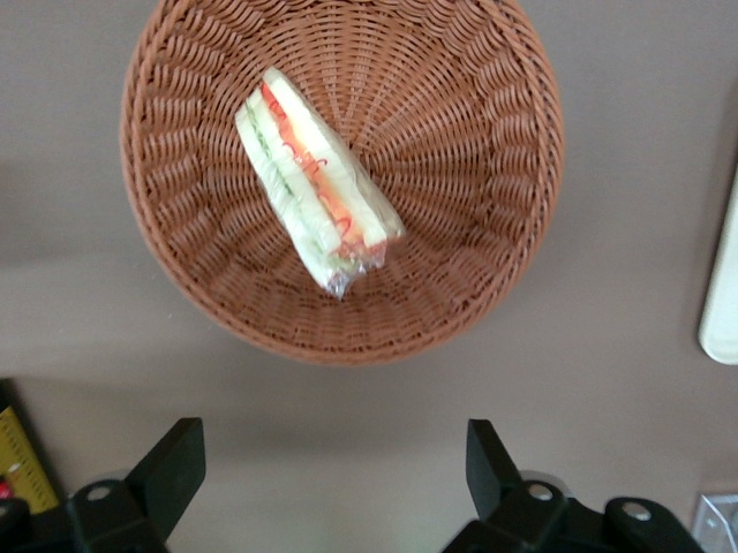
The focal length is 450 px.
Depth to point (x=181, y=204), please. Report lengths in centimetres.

32.8 centimetres

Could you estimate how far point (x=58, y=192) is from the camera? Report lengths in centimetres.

35.4 centimetres

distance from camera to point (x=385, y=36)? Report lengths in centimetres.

30.2 centimetres

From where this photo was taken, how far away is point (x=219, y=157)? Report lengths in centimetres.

33.3 centimetres

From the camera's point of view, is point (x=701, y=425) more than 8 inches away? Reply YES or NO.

YES

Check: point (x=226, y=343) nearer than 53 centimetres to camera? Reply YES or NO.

YES

